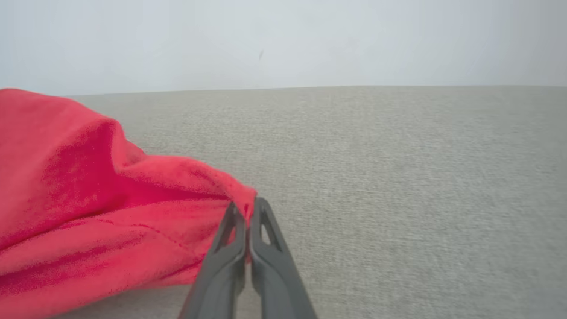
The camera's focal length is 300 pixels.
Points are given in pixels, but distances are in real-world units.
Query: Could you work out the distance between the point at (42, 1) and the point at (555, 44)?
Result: 0.825 m.
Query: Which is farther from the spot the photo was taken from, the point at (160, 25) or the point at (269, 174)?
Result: The point at (160, 25).
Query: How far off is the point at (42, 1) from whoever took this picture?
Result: 0.510 m.
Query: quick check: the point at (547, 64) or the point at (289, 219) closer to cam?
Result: The point at (289, 219).
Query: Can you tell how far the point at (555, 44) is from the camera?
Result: 0.463 m.
